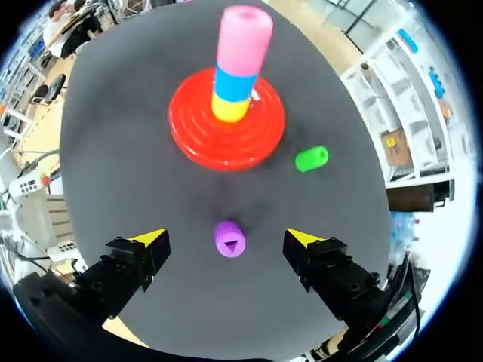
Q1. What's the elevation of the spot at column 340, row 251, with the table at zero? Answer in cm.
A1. approx. 15.8 cm

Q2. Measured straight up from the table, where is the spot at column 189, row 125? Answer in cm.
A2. approx. 2.5 cm

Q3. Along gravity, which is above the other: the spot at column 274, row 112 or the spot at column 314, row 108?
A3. the spot at column 274, row 112

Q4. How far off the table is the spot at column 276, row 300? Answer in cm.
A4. approx. 0.0 cm

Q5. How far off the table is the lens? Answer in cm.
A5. approx. 21.8 cm

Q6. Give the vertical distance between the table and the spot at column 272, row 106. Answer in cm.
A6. approx. 2.4 cm

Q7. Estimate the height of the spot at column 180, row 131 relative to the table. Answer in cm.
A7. approx. 2.4 cm

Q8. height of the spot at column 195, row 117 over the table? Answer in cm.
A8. approx. 2.5 cm

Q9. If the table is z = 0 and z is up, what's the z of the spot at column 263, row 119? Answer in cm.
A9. approx. 2.4 cm

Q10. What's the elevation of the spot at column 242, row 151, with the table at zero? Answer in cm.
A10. approx. 2.4 cm

